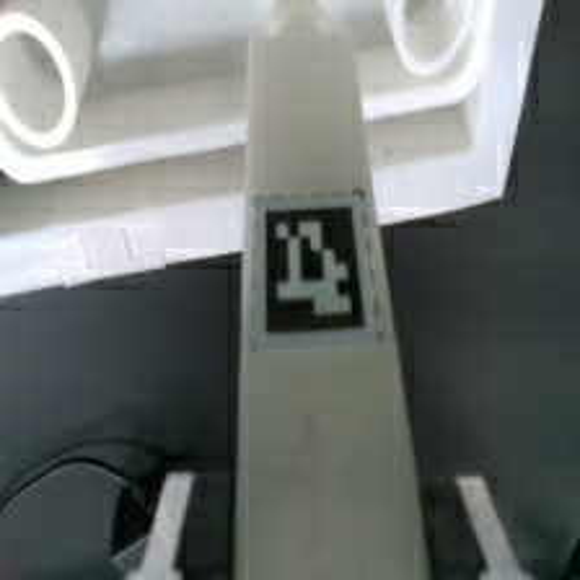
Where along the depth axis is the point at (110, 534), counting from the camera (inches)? 14.0
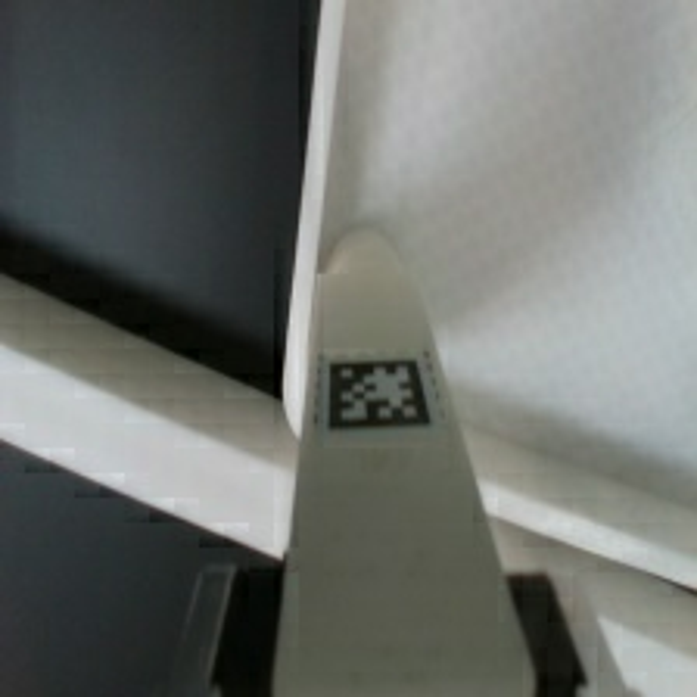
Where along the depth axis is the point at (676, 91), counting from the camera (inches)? 6.7
